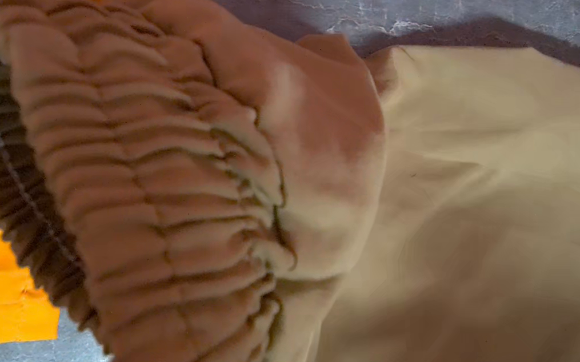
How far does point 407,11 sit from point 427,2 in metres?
0.018

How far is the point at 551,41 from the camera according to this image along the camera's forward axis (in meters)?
0.363

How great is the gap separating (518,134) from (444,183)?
0.067 meters

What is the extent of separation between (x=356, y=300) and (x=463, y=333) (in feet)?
0.335

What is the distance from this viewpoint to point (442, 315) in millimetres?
333

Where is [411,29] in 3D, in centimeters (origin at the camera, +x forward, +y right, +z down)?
(29.9, 8.0, -10.0)

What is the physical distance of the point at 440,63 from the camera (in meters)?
0.297

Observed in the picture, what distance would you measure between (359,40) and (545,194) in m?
0.207

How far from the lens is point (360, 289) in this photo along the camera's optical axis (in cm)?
29.7

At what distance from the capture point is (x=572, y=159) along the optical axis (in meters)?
0.373

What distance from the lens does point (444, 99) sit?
30.5cm

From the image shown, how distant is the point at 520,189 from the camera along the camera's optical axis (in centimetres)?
35.9

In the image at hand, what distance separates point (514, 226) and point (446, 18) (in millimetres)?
165

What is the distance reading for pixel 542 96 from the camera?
0.340 m

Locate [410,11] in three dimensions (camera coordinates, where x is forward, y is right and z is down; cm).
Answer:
(29.7, 7.9, -11.1)

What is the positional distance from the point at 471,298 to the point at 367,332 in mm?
95

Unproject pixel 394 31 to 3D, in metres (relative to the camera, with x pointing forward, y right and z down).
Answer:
(0.293, 0.068, -0.097)

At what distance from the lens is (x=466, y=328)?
0.344 metres
